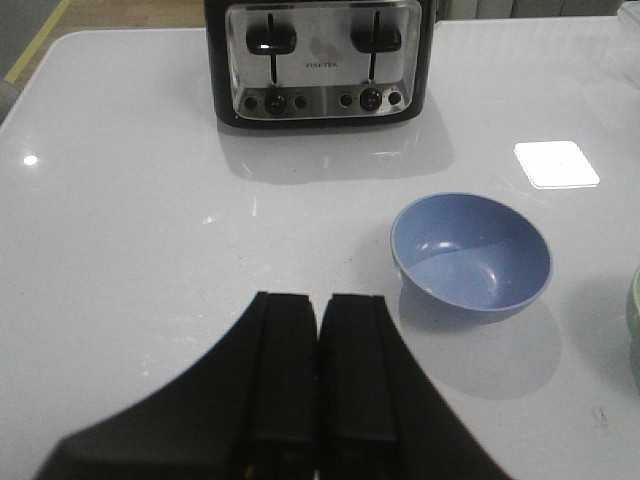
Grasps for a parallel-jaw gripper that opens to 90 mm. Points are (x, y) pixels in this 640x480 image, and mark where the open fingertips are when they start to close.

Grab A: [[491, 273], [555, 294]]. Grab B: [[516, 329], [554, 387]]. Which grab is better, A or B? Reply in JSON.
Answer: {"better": "A", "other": "finger_hits_object"}

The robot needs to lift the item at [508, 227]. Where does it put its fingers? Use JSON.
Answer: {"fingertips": [[406, 329], [451, 294]]}

